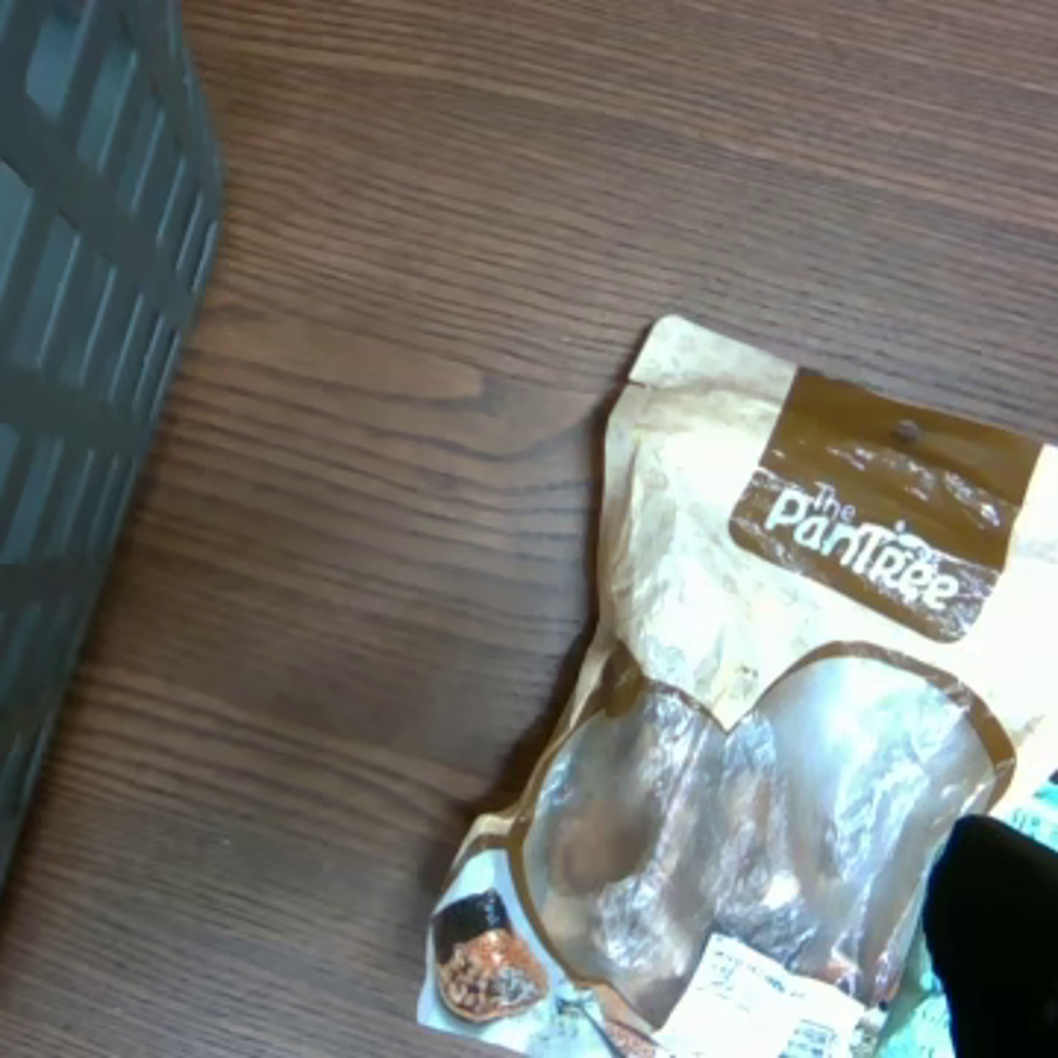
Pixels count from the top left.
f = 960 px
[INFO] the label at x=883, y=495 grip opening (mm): 70
